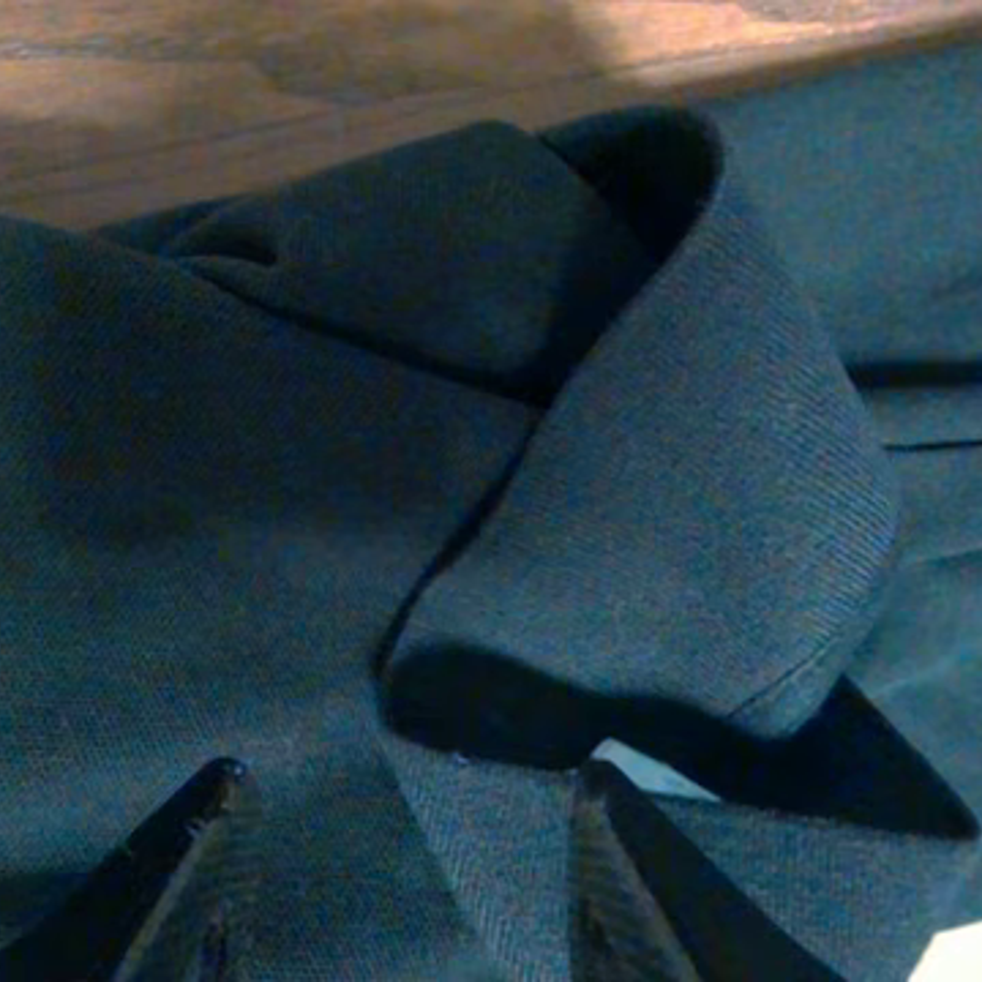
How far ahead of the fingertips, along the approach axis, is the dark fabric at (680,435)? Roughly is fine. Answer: Approximately 4cm.
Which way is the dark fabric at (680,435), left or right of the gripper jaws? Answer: The dark fabric at (680,435)? right.
